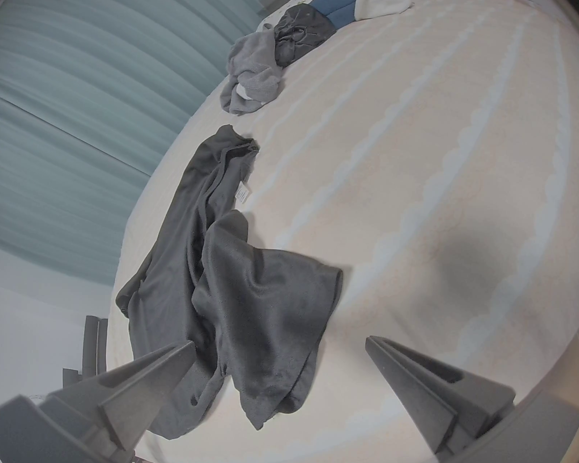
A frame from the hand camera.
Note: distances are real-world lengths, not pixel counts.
straight-line distance the point at <302, 317> to the point at <264, 230>: 9.7 centimeters
the point at <302, 317> depth value: 12.6 centimeters
the point at <136, 216>/the point at <195, 400> closer to camera: the point at <195, 400>
estimated depth of the point at <264, 230>: 19.1 centimeters
